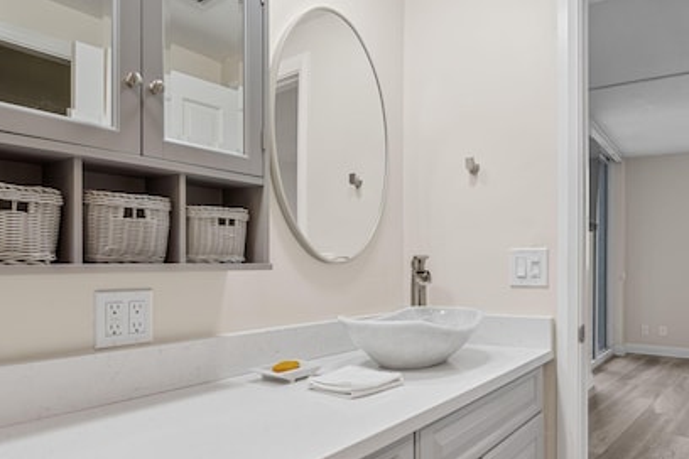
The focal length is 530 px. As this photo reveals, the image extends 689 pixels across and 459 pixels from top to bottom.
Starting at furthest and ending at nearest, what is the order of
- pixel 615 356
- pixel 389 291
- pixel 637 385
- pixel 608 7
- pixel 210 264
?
pixel 615 356 → pixel 637 385 → pixel 608 7 → pixel 389 291 → pixel 210 264

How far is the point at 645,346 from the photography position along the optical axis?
5.78m

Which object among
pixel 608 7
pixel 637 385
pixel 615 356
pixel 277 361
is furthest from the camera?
pixel 615 356

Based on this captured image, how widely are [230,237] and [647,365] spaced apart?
17.9 ft

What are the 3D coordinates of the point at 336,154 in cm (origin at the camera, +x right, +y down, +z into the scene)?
(-2, -24, 177)

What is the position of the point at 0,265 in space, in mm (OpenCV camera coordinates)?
(-521, 59, 873)

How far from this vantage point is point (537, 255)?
1670 millimetres

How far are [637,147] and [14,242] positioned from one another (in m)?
5.96

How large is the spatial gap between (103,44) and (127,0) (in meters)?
0.10

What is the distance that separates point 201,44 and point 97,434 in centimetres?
82

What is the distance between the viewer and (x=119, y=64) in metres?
1.04

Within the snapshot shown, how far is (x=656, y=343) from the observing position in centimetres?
573

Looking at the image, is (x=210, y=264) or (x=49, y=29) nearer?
(x=49, y=29)

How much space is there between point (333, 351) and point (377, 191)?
601mm

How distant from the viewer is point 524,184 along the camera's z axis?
1.73 m

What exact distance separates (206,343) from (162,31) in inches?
27.2

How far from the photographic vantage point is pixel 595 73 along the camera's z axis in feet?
11.2

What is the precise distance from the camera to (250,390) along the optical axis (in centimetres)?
121

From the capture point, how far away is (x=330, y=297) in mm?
1714

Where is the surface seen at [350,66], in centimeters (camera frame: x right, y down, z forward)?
(3, -55, 184)

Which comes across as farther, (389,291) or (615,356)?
(615,356)

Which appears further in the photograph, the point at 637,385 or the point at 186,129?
the point at 637,385

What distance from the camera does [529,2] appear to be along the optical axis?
1771mm
